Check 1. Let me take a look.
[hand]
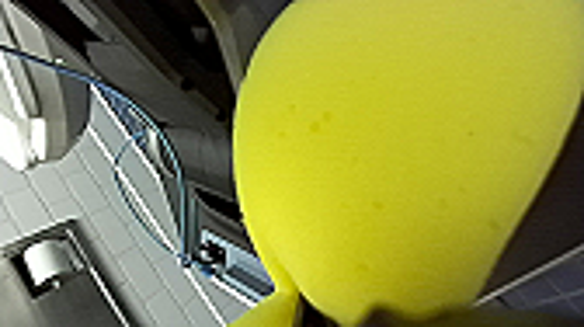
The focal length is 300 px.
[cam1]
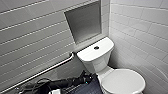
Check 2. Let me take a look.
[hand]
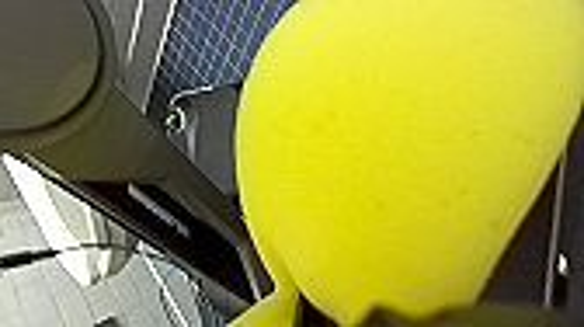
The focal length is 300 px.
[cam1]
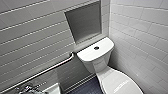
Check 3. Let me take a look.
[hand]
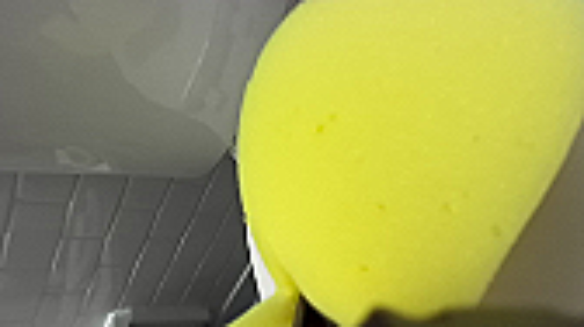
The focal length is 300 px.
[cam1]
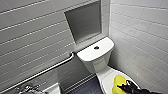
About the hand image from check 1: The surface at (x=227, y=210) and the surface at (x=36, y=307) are 85 centimetres apart.
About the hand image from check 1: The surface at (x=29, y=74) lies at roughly 44 centimetres from the camera.
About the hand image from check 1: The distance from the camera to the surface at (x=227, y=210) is 39 centimetres.
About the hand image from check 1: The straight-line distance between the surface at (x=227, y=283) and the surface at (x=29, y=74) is 42 centimetres.
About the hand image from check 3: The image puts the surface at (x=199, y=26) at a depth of 32 centimetres.
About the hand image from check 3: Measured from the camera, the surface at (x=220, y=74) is 36 centimetres away.
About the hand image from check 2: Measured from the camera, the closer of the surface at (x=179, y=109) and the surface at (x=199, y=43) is the surface at (x=179, y=109).
